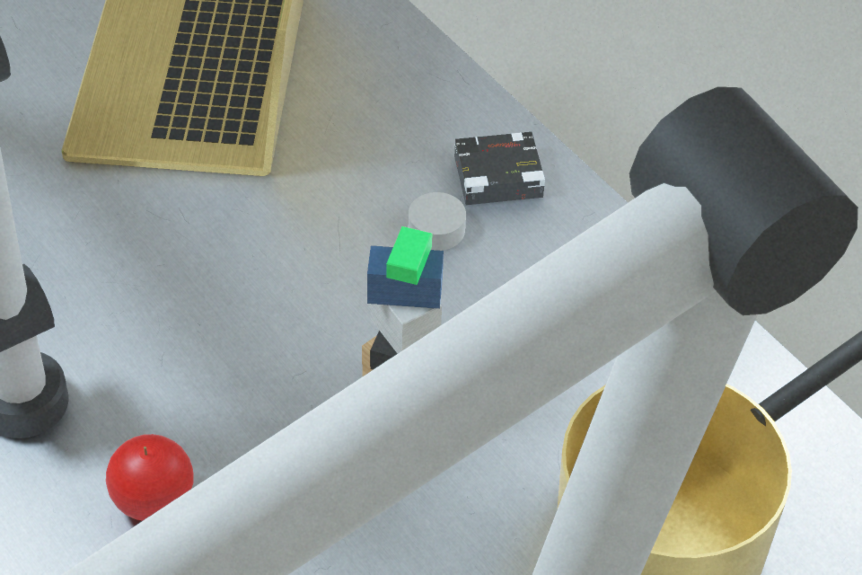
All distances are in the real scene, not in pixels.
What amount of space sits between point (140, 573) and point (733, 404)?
0.789 m

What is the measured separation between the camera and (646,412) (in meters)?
1.201

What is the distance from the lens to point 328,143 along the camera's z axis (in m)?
2.048

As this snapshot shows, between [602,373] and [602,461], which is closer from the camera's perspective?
[602,461]

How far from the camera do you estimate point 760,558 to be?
164.8cm

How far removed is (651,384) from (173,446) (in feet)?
2.107

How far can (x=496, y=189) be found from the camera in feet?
6.497

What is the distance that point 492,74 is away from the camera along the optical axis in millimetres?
3298

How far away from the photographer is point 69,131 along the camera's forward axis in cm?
203.3

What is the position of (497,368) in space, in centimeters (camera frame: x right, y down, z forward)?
(3.8, 4.6, 106.9)

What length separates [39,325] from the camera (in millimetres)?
1694

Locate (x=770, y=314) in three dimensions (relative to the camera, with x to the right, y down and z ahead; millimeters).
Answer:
(533, 43, 2955)

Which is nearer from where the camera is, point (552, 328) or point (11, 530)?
point (552, 328)

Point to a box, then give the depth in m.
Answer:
(499,168), 1.989 m

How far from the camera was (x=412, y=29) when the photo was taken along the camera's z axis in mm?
2171

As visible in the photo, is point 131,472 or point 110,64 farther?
point 110,64

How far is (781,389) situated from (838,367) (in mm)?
56

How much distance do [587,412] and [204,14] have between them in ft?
2.445

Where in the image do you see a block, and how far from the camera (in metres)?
(401, 289), 1.703 metres
